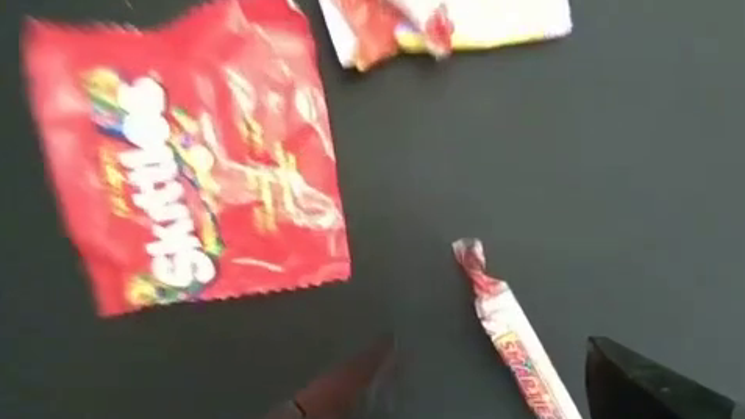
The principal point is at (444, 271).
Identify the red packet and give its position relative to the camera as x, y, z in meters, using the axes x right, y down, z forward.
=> (-0.074, -0.036, 0.143)
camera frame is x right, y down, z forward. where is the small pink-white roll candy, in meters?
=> (0.024, 0.026, 0.151)
